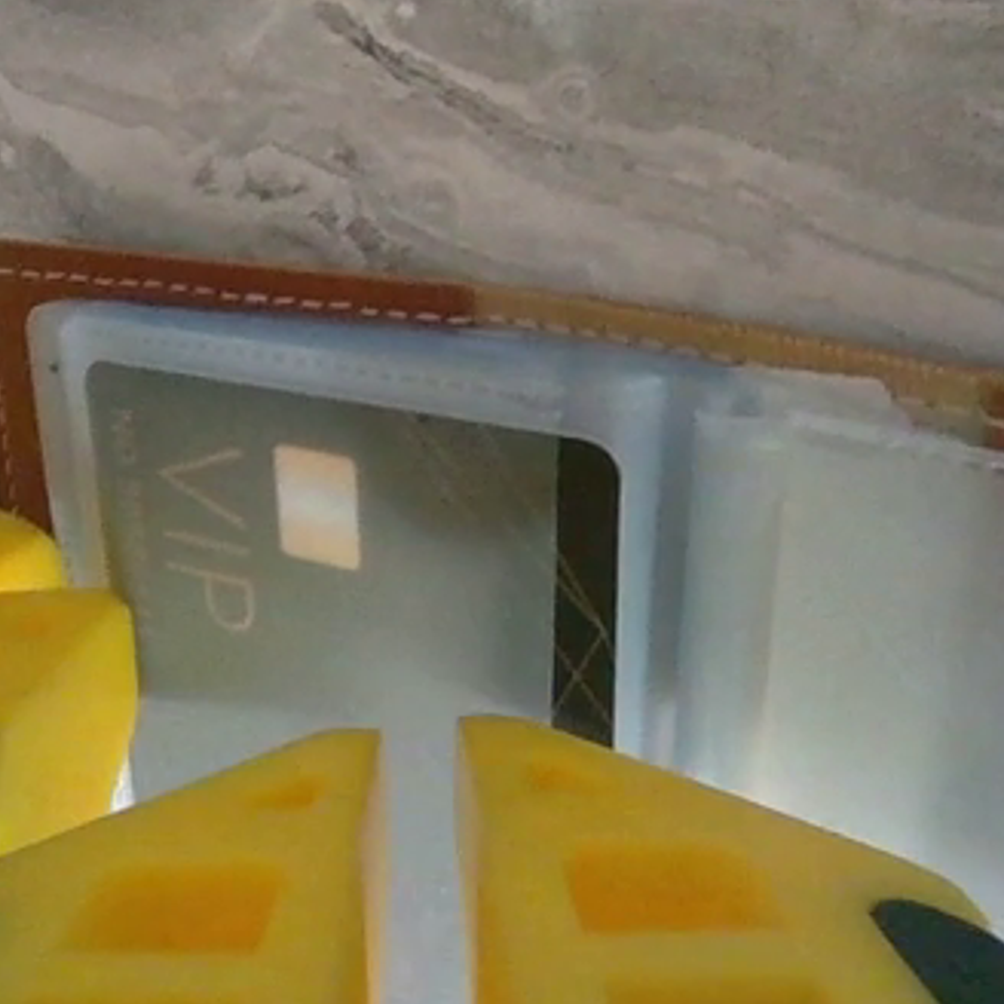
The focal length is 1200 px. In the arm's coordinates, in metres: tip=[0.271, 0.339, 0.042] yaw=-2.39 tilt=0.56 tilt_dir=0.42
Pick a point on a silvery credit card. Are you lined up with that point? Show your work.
Silvery credit card: pixel (344, 570)
Where the gripper would land: (488, 706)
Gap right in the picture ≈ -0.014 m
Gap up in the picture ≈ 0.009 m
Picture right, in the arm's axes = (cos(yaw), sin(yaw)) = (cos(-2.39), sin(-2.39)) = (-0.731, -0.683)
Picture up, in the arm's axes = (-sin(yaw), cos(yaw)) = (0.683, -0.731)
Move = gap right × picture right + gap up × picture up = -0.014 × (-0.731, -0.683) + 0.009 × (0.683, -0.731) = (0.016, 0.003) m
New position = tip + move = (0.271, 0.339) + (0.016, 0.003) = (0.287, 0.342) m
Length of the move = √(0.016² + 0.003²) = 0.016 m
Lined up (within 0.02 m)? 0.016 < 0.02, so yes
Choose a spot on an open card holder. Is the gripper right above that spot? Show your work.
Open card holder: pixel (7, 393)
Where the gripper would land: (488, 706)
Gap right in the picture ≈ -0.064 m
Gap up in the picture ≈ 0.017 m
Picture right, in the arm's axes = (cos(yaw), sin(yaw)) = (cos(-2.39), sin(-2.39)) = (-0.731, -0.683)
Picture up, in the arm's axes = (-sin(yaw), cos(yaw)) = (0.683, -0.731)
Move = gap right × picture right + gap up × picture up = -0.064 × (-0.731, -0.683) + 0.017 × (0.683, -0.731) = (0.058, 0.031) m
New position = tip + move = (0.271, 0.339) + (0.058, 0.031) = (0.329, 0.370) m
Length of the move = √(0.058² + 0.031²) = 0.066 m
Lined up (within 0.02 m)? 0.066 ≥ 0.02, so no
